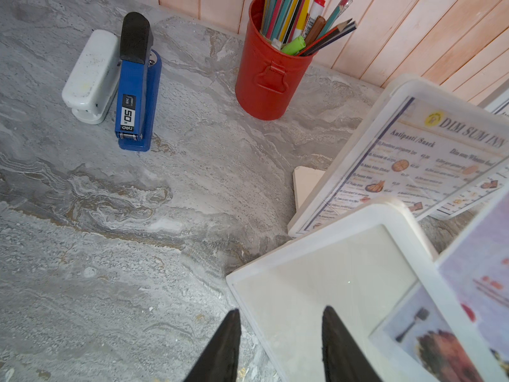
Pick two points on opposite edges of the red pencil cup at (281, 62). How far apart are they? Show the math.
True size ≈ 8.7 cm
Edge pixels: (241, 56), (307, 67)
Apparent size = √((307 - 241)² + (67 - 56)²) = 67 px
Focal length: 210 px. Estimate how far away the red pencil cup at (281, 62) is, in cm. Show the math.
Depth = focal length · true size / apparent size = 210 · 8.7 / 67 = 27.3 cm
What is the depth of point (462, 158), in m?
0.201
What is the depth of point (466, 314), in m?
0.095
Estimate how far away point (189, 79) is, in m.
0.322
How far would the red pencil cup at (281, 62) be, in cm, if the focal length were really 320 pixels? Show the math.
Depth = focal length · true size / apparent size = 320 · 8.7 / 67 = 41.6 cm
